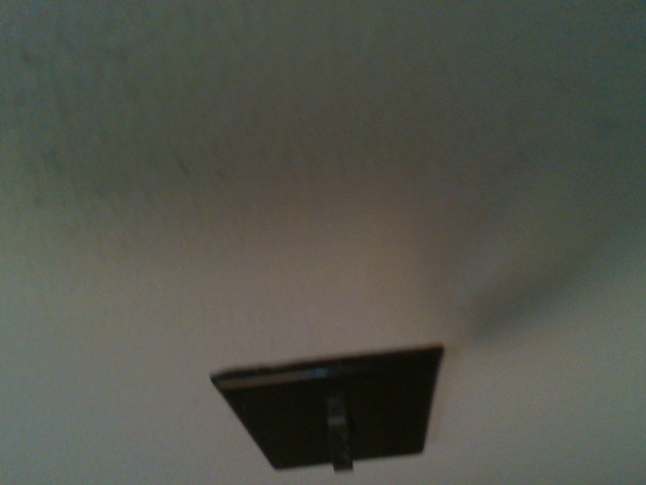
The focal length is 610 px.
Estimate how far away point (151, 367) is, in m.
0.181
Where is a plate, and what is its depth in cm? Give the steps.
Location: (389, 399)
Edges: (244, 425), (431, 402)
Span in pixels = sqrt((431 - 244)^2 + (425 - 402)^2) = 188 px
Actual span ≈ 6.5 cm
Distance = focal length * actual span / span in pixels = 610 * 6.5 / 188 = 21.1 cm
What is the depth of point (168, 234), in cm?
13.5
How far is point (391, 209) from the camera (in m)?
0.134
